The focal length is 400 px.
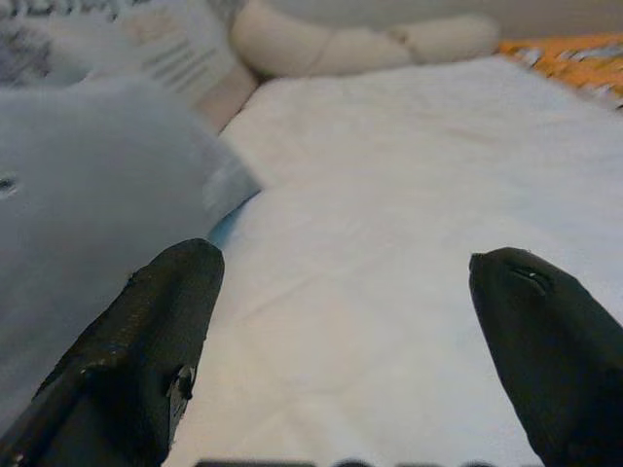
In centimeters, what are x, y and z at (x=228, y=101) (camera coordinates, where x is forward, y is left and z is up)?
(91.3, 20.4, 31.0)

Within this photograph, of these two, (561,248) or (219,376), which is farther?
(561,248)

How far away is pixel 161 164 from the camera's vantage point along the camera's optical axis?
1.248 feet

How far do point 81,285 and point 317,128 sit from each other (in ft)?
1.868

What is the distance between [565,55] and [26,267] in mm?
1172

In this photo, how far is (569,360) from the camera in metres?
0.067

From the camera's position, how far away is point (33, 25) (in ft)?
1.529

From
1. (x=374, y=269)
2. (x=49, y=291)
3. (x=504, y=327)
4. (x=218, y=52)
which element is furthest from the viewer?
(x=218, y=52)

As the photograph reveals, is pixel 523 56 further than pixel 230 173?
Yes

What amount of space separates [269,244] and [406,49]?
2.881 ft

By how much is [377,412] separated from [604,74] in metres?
0.917

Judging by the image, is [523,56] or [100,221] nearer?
[100,221]

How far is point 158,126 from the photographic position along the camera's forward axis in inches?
15.98

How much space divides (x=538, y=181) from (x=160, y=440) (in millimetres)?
560

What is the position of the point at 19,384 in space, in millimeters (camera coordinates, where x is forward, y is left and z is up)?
(243, 182, -91)

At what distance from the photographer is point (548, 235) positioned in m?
0.422

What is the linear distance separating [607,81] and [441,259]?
69.5 cm

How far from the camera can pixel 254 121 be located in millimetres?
837

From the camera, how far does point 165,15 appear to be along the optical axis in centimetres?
75.1

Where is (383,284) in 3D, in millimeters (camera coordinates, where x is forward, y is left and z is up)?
(381, -64, -47)

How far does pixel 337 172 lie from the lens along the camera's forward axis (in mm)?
595

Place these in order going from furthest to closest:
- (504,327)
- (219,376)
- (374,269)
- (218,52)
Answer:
(218,52) → (374,269) → (219,376) → (504,327)

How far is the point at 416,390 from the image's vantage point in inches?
11.48
